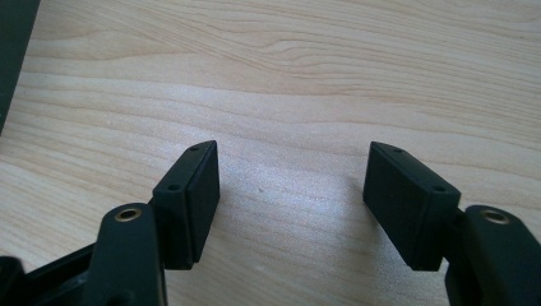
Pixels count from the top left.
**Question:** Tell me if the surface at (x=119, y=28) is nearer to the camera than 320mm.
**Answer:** Yes.

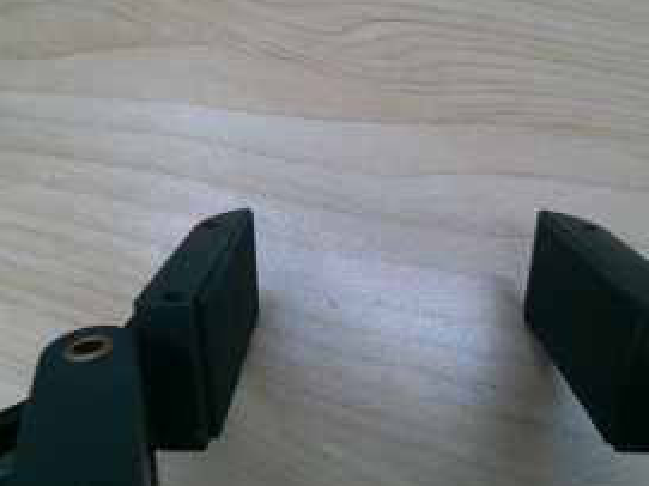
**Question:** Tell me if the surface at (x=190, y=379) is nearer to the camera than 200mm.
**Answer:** Yes.

